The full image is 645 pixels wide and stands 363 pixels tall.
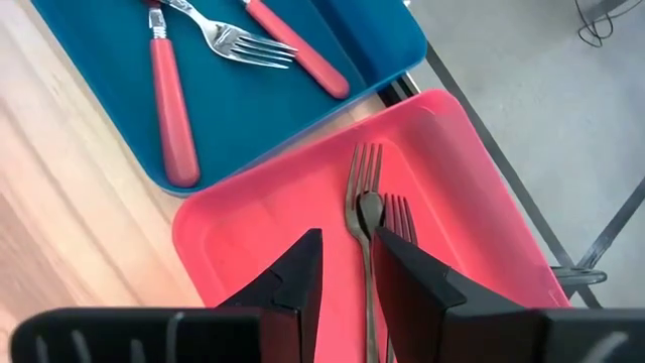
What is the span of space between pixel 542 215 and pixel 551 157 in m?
0.304

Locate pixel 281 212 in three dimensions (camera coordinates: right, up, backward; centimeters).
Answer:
(-2.6, -1.9, -22.7)

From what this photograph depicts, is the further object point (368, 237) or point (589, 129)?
point (589, 129)

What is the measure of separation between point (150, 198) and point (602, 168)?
212.3 cm

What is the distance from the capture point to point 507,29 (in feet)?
5.346

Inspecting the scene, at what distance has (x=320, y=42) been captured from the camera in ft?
0.849

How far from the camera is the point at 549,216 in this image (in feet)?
4.789

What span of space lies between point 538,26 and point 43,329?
2227 millimetres

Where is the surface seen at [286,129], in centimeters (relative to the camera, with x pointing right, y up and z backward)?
(-2.4, 3.9, -23.6)

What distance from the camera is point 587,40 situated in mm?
1838

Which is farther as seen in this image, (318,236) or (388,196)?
(388,196)

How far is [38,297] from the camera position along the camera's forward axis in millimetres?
170

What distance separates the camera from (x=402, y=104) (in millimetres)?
203

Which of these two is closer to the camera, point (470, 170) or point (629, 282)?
point (470, 170)

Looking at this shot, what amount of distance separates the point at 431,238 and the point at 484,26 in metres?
1.703

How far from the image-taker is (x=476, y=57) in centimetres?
151.3

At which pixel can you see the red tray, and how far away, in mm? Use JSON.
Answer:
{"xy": [252, 232], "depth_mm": 217}

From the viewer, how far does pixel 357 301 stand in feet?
0.754
